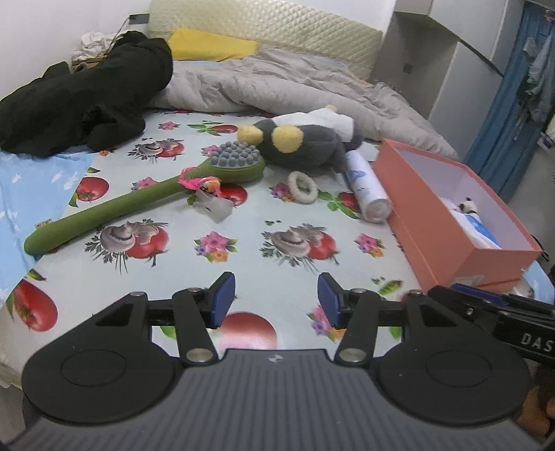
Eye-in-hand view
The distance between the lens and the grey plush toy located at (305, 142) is 45.5cm.
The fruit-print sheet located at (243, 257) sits 35.4cm from the camera.
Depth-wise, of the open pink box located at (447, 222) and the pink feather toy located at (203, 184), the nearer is the open pink box.
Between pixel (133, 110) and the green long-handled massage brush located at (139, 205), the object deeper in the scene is pixel (133, 110).
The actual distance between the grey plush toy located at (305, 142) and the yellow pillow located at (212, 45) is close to 154.7cm.
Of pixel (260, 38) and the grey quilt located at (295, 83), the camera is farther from pixel (260, 38).
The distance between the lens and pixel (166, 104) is 67.7cm.
